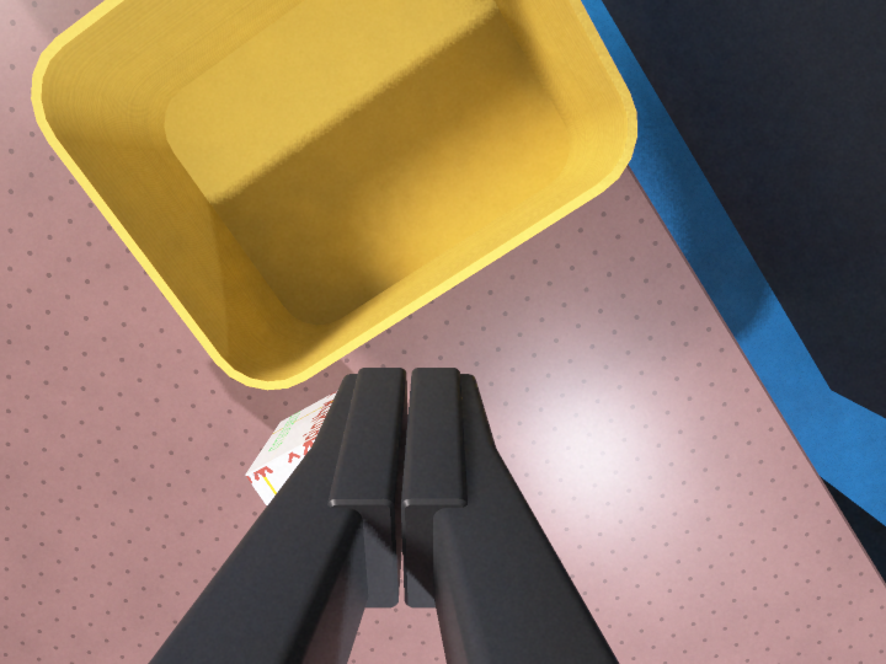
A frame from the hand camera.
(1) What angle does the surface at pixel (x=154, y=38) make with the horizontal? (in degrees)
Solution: 90°
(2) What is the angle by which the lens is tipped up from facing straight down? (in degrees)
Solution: 13°
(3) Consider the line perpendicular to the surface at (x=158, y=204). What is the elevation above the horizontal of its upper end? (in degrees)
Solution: 0°
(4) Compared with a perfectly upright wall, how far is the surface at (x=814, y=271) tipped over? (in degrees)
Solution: 0°
